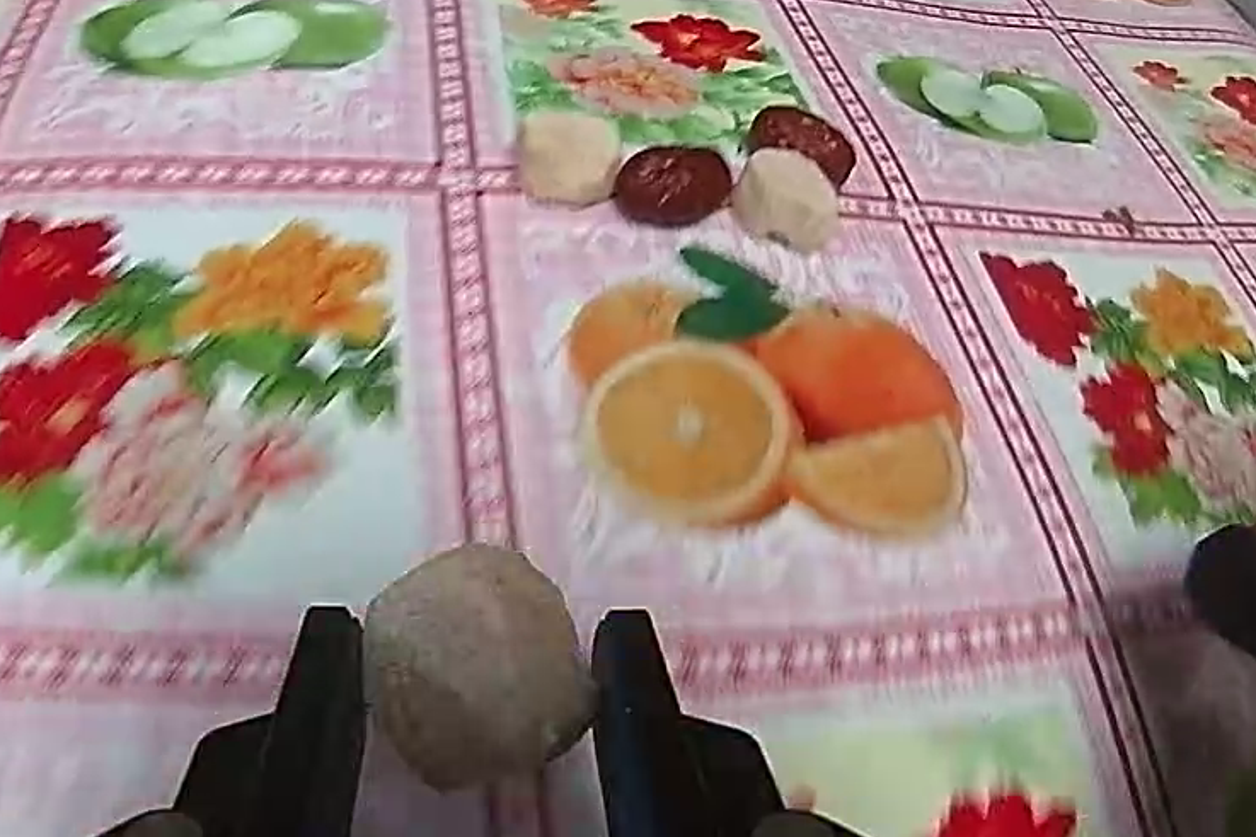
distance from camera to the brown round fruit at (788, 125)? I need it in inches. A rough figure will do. around 9 in
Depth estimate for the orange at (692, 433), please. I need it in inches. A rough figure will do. around 7 in
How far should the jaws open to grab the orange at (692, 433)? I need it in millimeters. around 36 mm
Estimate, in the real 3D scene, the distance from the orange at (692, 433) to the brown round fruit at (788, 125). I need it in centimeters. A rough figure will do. around 8 cm
